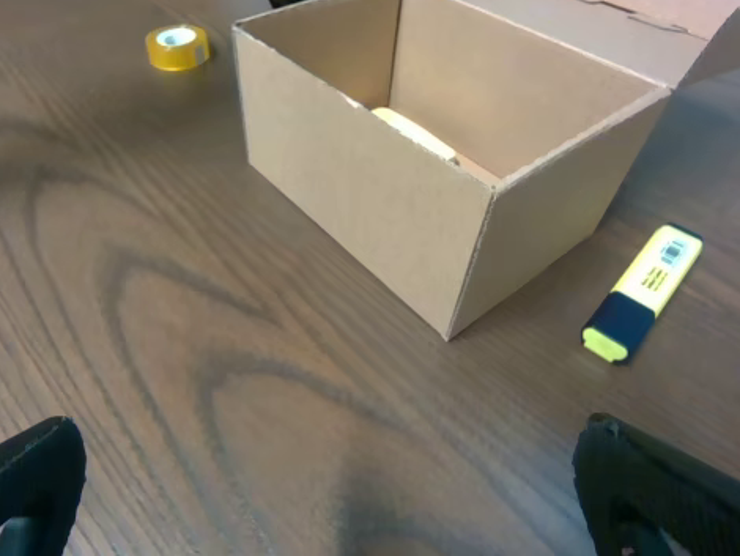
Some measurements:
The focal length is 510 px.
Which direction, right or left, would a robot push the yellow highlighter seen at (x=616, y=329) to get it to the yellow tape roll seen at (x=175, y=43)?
Left.

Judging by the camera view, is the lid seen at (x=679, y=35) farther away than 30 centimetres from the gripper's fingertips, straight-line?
Yep.

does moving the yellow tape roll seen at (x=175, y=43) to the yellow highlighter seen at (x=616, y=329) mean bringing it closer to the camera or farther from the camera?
Closer.

